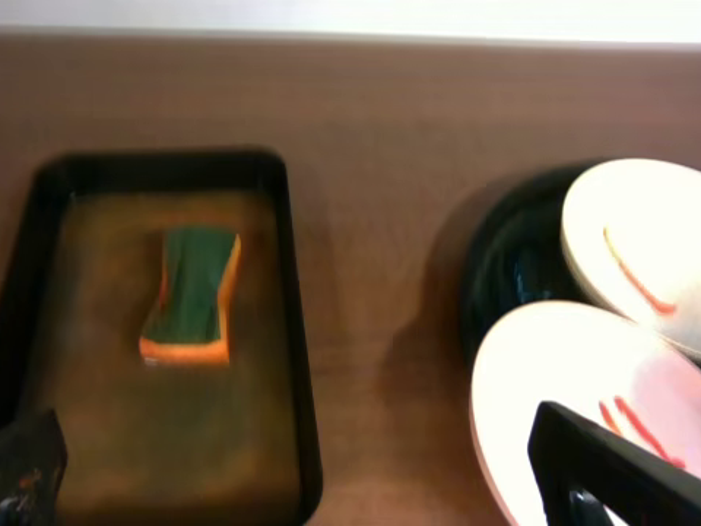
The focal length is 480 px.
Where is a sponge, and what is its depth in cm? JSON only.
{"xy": [184, 335], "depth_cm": 29.5}
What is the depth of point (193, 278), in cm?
31.5
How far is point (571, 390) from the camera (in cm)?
29.7
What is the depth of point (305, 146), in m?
0.436
